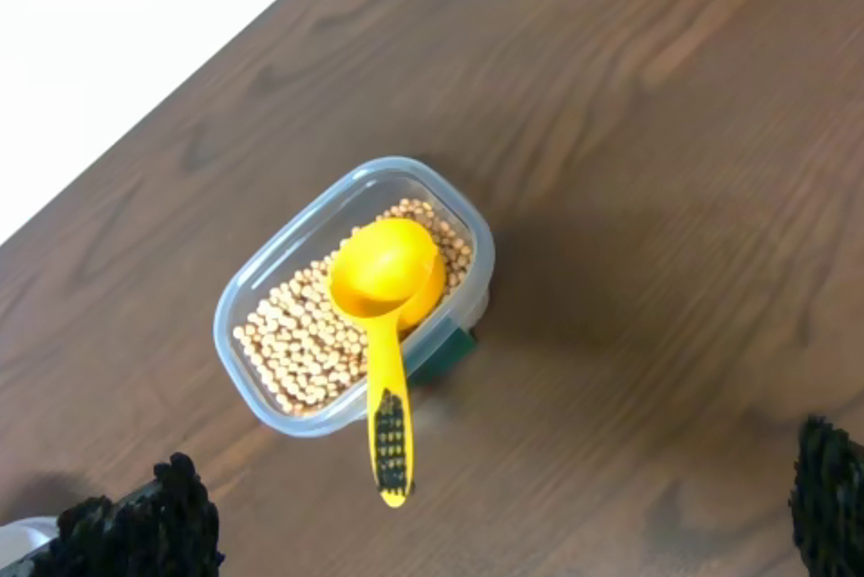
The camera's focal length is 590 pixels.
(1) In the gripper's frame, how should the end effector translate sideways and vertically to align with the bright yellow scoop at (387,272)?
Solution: Left: 57 millimeters, down: 57 millimeters
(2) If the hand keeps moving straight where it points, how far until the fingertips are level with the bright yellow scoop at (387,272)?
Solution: 237 millimeters
